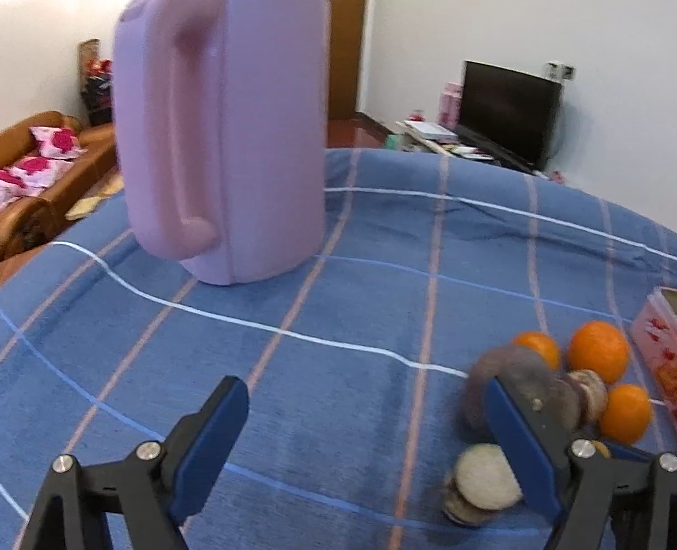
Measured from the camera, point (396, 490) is 13.1 centimetres away.
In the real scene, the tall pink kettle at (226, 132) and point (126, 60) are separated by 8.3 centimetres, point to point.
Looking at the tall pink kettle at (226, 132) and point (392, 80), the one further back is point (392, 80).
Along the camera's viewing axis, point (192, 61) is 15.0 centimetres out.
